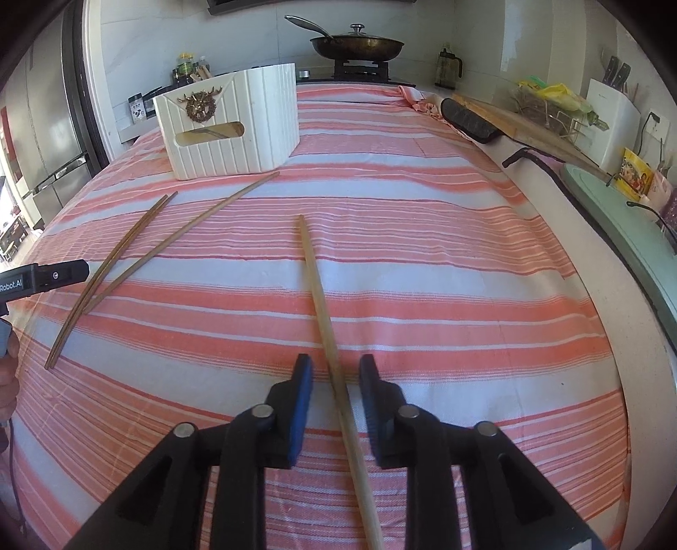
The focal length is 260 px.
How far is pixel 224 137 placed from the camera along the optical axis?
0.759 ft

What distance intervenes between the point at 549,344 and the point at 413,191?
181 mm

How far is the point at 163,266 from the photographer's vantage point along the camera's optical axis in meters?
0.175

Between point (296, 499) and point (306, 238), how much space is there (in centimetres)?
16.5

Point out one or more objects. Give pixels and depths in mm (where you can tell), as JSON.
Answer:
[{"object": "knife block", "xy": [611, 114]}, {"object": "lidded pan", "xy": [355, 44]}, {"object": "steel fridge", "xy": [38, 126]}, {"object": "stove", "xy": [360, 70], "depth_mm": 631}]

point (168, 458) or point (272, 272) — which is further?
point (272, 272)

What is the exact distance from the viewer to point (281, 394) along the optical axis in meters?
0.086

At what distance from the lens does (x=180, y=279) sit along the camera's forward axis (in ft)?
0.544

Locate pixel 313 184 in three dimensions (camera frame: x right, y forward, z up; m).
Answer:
(-0.021, 0.241, 0.107)

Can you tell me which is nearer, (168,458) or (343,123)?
(168,458)

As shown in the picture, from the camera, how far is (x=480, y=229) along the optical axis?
0.645ft

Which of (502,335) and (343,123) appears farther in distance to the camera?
(343,123)

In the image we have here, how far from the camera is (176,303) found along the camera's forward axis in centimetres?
15.2

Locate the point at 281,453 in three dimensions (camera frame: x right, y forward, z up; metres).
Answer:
(-0.015, 0.063, -0.046)

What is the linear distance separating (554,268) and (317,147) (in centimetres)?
30.7

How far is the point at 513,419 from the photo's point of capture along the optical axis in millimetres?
101

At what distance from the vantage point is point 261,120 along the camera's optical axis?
21.9 centimetres
